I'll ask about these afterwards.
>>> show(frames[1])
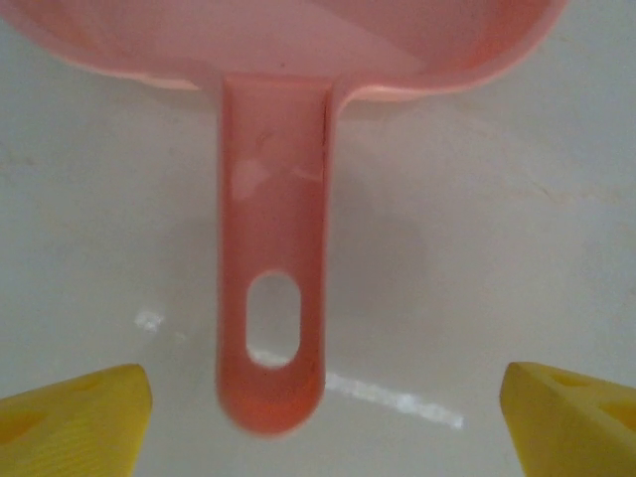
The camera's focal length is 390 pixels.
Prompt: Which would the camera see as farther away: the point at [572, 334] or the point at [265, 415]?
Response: point at [572, 334]

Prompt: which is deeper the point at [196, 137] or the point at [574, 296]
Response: point at [574, 296]

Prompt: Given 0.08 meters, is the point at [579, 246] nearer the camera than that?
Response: Nope

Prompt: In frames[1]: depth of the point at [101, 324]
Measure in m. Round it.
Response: 0.13

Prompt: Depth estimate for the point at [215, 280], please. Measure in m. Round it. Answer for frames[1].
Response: 0.13

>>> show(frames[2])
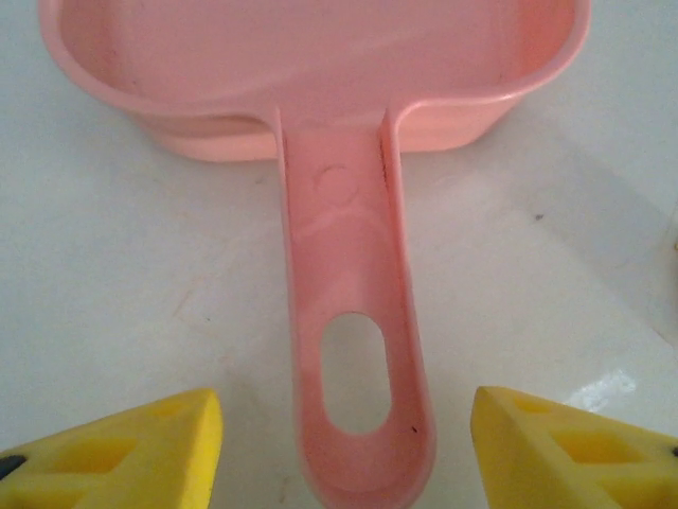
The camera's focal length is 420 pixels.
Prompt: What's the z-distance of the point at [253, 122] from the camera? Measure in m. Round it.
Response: 0.10

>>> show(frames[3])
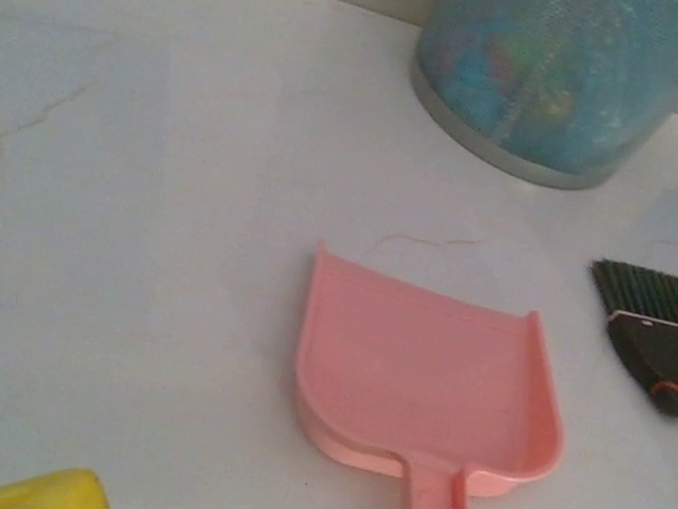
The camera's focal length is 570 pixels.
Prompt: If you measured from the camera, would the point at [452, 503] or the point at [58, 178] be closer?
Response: point at [452, 503]

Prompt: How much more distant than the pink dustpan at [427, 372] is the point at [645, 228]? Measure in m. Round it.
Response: 0.15

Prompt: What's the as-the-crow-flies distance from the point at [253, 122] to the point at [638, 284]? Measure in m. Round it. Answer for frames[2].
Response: 0.12

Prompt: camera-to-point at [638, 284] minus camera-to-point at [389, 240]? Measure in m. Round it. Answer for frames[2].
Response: 0.02

